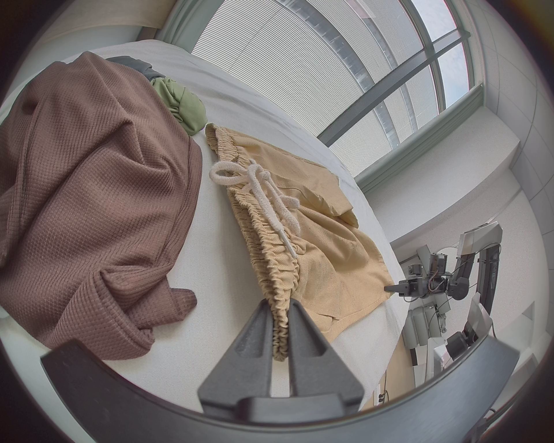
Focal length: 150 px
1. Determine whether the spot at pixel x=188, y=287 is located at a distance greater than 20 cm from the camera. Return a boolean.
false
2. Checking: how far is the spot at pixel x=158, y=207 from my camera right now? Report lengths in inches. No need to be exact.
The spot at pixel x=158, y=207 sits about 4 in away.
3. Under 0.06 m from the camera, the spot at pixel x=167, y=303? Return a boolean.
false
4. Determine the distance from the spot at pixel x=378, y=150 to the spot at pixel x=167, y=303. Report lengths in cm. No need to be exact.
Estimated: 209 cm.
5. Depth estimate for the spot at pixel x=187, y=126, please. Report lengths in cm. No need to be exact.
About 19 cm from the camera.
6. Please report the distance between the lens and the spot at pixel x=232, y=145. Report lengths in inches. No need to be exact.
Estimated at 8 in.
